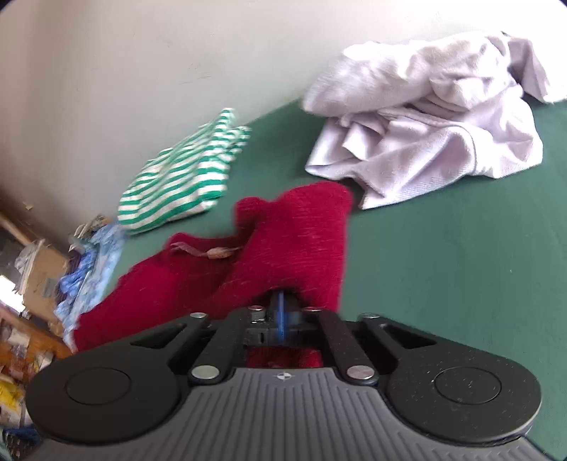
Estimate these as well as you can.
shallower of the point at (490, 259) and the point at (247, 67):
the point at (490, 259)
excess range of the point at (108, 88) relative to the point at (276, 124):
5 centimetres
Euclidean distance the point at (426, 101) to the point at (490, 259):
11 centimetres
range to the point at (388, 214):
16 centimetres
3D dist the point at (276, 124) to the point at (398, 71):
22 centimetres
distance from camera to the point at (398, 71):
15 centimetres
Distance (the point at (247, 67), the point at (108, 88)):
32 centimetres
